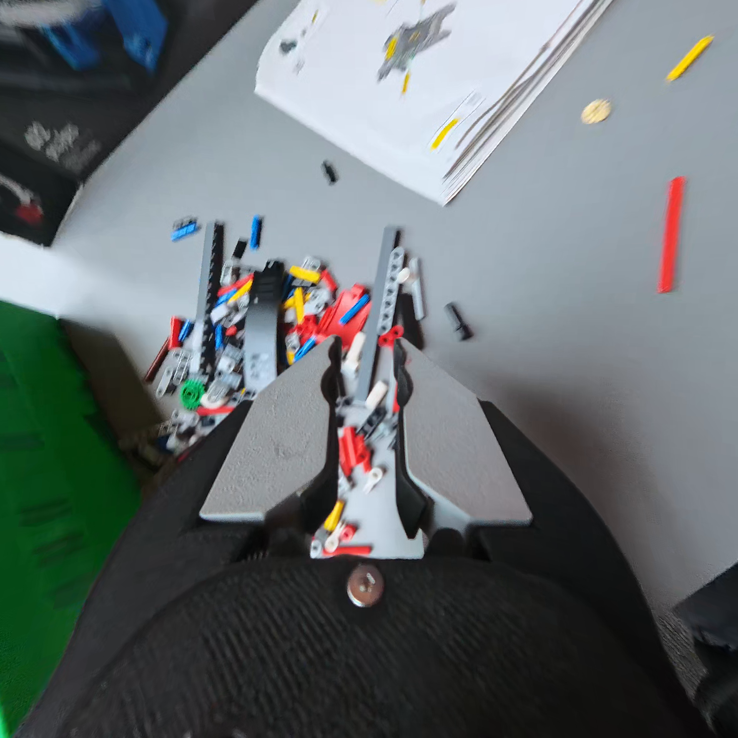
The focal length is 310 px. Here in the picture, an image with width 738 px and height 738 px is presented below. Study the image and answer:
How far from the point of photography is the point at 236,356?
21.9 cm

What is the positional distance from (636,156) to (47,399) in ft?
1.334

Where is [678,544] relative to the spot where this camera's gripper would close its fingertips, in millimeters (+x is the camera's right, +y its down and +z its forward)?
(156, 103, 4)

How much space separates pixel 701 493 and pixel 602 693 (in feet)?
0.595

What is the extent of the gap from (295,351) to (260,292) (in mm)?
48

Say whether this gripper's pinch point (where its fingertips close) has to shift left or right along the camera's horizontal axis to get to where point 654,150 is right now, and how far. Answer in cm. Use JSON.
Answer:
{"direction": "right", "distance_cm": 16.2}

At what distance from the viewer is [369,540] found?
7.61 inches

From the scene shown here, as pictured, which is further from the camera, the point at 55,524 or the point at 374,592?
the point at 55,524

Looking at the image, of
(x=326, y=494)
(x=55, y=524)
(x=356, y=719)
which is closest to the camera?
(x=356, y=719)

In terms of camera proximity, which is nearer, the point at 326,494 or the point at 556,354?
the point at 326,494

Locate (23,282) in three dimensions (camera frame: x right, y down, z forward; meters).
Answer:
(-0.325, -0.081, 0.291)

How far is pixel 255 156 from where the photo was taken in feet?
0.792

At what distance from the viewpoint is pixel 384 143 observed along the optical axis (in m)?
0.214

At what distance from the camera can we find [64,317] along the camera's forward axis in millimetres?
275

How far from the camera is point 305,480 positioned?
7.1 centimetres

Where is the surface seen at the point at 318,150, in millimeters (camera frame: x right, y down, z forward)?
(-38, -161, 229)

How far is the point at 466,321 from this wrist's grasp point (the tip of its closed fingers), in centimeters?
7.4

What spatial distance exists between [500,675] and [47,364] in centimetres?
32.9

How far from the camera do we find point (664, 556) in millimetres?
157

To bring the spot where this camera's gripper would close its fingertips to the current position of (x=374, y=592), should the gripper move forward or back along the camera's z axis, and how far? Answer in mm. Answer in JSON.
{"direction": "back", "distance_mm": 101}

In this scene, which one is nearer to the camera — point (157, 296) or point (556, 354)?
point (556, 354)

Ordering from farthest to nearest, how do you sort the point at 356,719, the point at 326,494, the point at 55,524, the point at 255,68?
the point at 255,68, the point at 55,524, the point at 326,494, the point at 356,719

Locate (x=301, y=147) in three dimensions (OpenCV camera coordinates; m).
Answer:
(-0.050, -0.166, 0.232)

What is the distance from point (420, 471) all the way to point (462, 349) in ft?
0.433

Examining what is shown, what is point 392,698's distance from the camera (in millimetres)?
39

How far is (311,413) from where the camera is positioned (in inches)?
3.54
